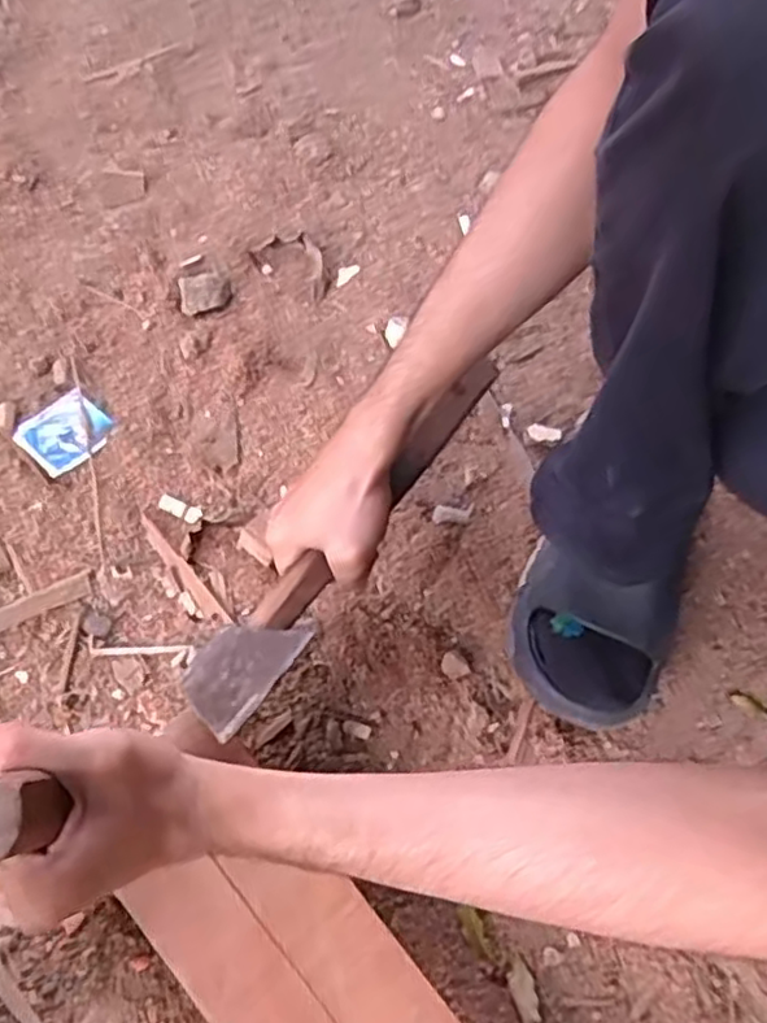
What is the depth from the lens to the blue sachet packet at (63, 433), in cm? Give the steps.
Edges: (93, 403), (35, 462)
Physical size parallel to the image plane ≈ 6.8 cm
Apparent size = √((93 − 35)² + (462 − 403)²) = 83 px
Focal length ≈ 800 px
Distance = focal length × physical size / apparent size = 800 × 6.8 / 83 = 65.5 cm
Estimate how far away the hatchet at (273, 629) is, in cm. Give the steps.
Edges: (490, 359), (200, 722)
Physical size parallel to the image plane ≈ 30.7 cm
Apparent size = √((490 − 200)² + (722 − 359)²) = 465 px
Distance = focal length × physical size / apparent size = 800 × 30.7 / 465 = 52.8 cm
